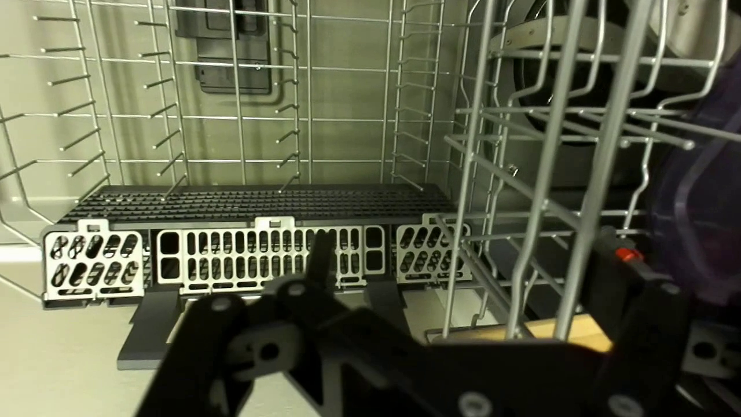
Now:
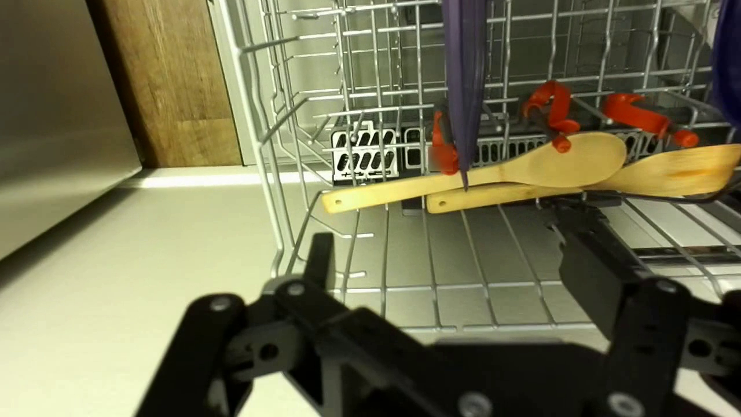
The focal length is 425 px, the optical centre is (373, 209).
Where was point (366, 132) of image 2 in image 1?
[97, 234]
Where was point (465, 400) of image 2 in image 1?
on the gripper
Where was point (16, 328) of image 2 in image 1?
out of view
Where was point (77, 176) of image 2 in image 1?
out of view
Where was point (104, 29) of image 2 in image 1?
out of view
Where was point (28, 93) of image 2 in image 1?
out of view
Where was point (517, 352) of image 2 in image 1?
on the gripper
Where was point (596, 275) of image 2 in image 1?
on the gripper
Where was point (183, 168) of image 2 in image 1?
out of view
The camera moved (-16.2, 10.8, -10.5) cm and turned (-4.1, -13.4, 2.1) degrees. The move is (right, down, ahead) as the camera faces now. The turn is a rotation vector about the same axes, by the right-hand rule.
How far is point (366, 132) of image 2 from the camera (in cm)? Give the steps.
Match in image 1: (97, 234)
Lens distortion: small
Without the rotation = (97, 234) rotated by (4.1, 13.4, -2.1) degrees = (223, 210)
Parallax in x = 223 - 366 = -143 px
Pixels from centre = 223 - 373 = -150 px
Depth = (focal length * move right - pixels from centre * move ahead) / parallax = (425 * (-16.2) - (-150) * (-10.5)) / (-143) = (-6885 - 1575) / (-143) = -8460 / (-143) = 59.2 cm
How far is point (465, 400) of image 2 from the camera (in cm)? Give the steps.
Match in image 1: it moves with the camera, so can't triangulate
Estimated depth ≈ 7.0 cm
